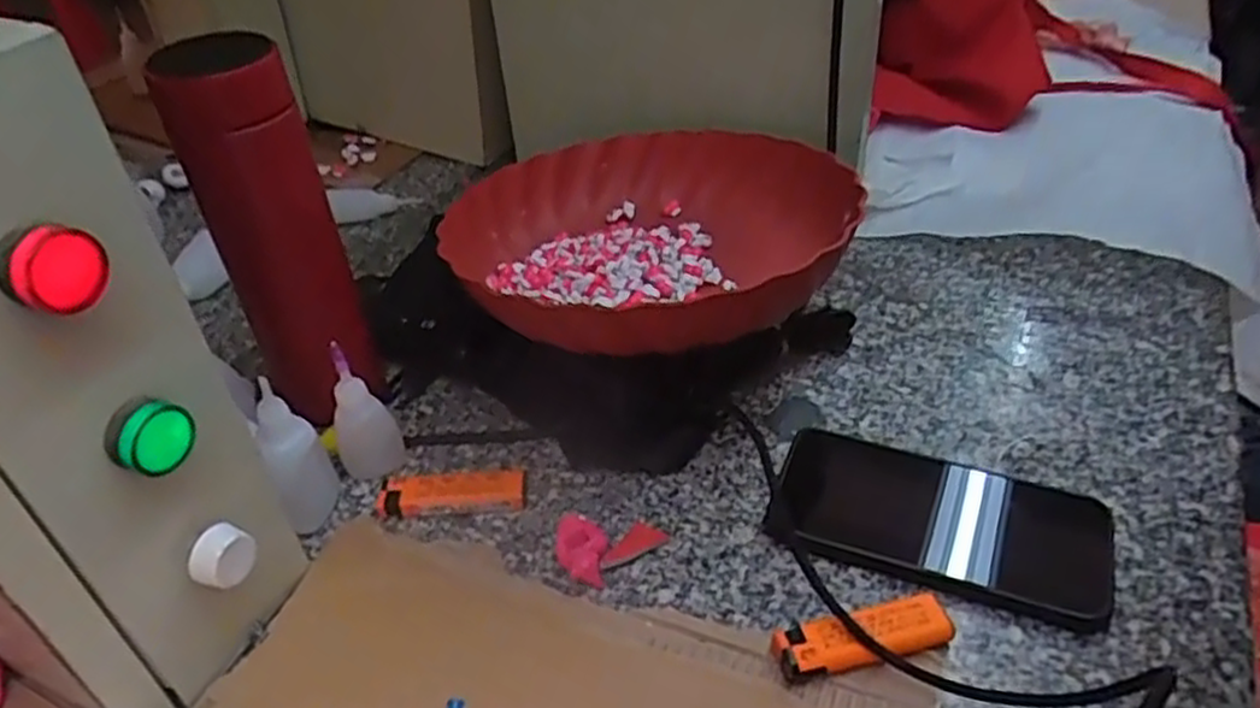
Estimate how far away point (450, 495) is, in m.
0.475
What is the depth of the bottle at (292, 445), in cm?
46.0
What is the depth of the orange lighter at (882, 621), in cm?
39.6
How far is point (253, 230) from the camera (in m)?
0.453
